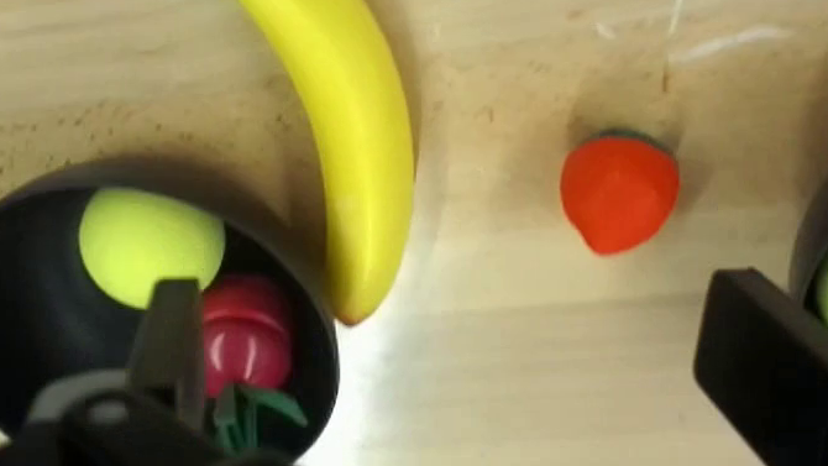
**I'd like to know the width of the small red fruit. [meters] Use a full sentence.**
Edge to edge, the small red fruit spans 0.044 m.

**Tell me how far into the scene the banana sits, measured from the camera. [meters] Use a full sentence.**
The image puts the banana at a depth of 0.333 m.

**Give the 3D distance separating the banana at (x=361, y=130) and the small red fruit at (x=619, y=192). [meters] Use a full sentence.**
The distance separating the banana and the small red fruit is roughly 0.097 m.

